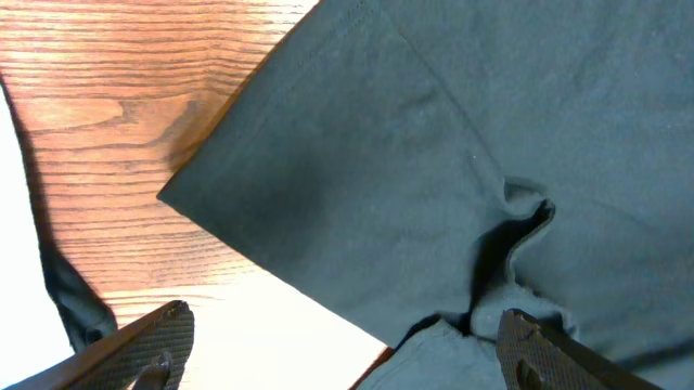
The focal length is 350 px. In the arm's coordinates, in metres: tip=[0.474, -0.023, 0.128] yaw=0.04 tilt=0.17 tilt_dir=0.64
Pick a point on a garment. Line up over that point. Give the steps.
Garment: at (439, 167)
Going straight down, the gripper lands at: (316, 174)
Offset right in the image: about 0.080 m
Offset up in the image: about 0.003 m
Image right, in the arm's axes = (cos(yaw), sin(yaw)) = (cos(0.04), sin(0.04)) = (0.999, 0.040)
Image up, in the arm's axes = (-sin(yaw), cos(yaw)) = (-0.040, 0.999)
Move = offset right * image right + offset up * image up = 0.080 * (0.999, 0.040) + 0.003 * (-0.040, 0.999) = (0.080, 0.006) m
New position = tip + move = (0.474, -0.023) + (0.080, 0.006) = (0.554, -0.017) m
Length of the move = sqrt(0.080^2 + 0.006^2) = 0.080 m
Lined up before moving (within 0.02 m)? 0.080 >= 0.02, so no
